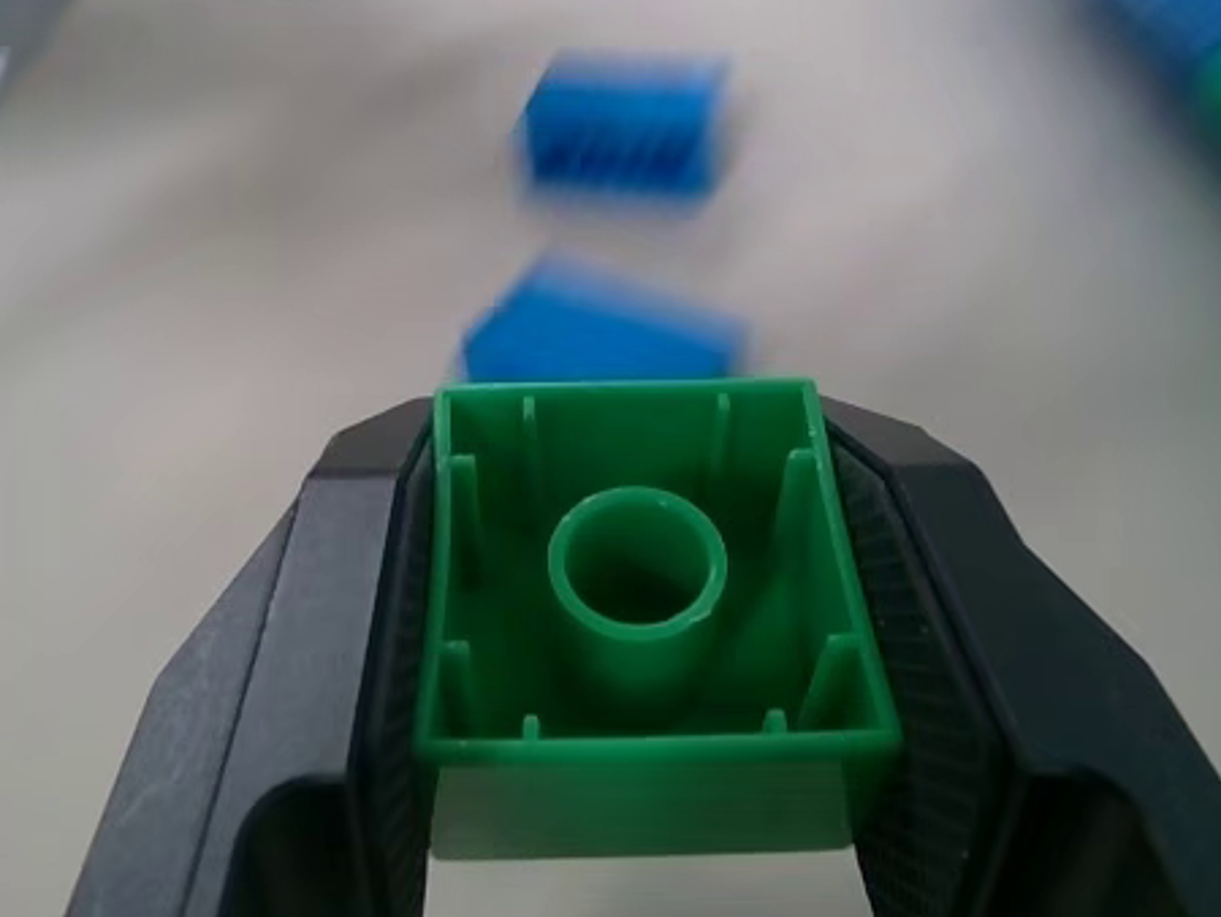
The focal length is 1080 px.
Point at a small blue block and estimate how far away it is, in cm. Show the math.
Location: (614, 120)
Edge pixels: (525, 116), (714, 129)
Apparent size = sqrt((714 - 525)^2 + (129 - 116)^2) = 189 px
Real size ≈ 3.4 cm
Depth = focal length * real size / apparent size = 1080 * 3.4 / 189 = 19.4 cm
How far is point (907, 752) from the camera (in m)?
0.065
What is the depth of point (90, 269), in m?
0.207
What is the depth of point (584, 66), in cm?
24.0
